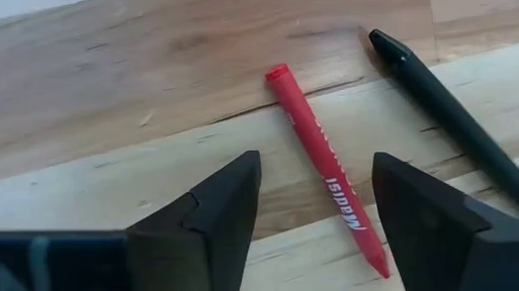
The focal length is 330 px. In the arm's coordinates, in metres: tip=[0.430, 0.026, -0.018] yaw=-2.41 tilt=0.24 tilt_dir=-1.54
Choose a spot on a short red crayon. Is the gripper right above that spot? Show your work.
Short red crayon: at (333, 174)
Where the gripper would land: (320, 169)
Error right in the image ≈ 0.002 m
Error up in the image ≈ 0.002 m
Image right, in the arm's axes = (cos(yaw), sin(yaw)) = (cos(-2.41), sin(-2.41)) = (-0.744, -0.668)
Image up, in the arm's axes = (-sin(yaw), cos(yaw)) = (0.668, -0.744)
Move = error right * image right + error up * image up = 0.002 * (-0.744, -0.668) + 0.002 * (0.668, -0.744) = (0.000, -0.003) m
New position = tip + move = (0.430, 0.026) + (0.000, -0.003) = (0.430, 0.023) m
Length of the move = sqrt(0.000^2 + (-0.003)^2) = 0.003 m
Lined up (within 0.02 m)? 0.003 < 0.02, so yes
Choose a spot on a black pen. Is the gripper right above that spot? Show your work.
Black pen: at (459, 129)
Where the gripper would land: (320, 169)
Error right in the image ≈ 0.043 m
Error up in the image ≈ 0.014 m
Image right, in the arm's axes = (cos(yaw), sin(yaw)) = (cos(-2.41), sin(-2.41)) = (-0.744, -0.668)
Image up, in the arm's axes = (-sin(yaw), cos(yaw)) = (0.668, -0.744)
Move = error right * image right + error up * image up = 0.043 * (-0.744, -0.668) + 0.014 * (0.668, -0.744) = (-0.023, -0.039) m
New position = tip + move = (0.430, 0.026) + (-0.023, -0.039) = (0.407, -0.013) m
Length of the move = sqrt((-0.023)^2 + (-0.039)^2) = 0.045 m
Lined up (within 0.02 m)? 0.045 >= 0.02, so no
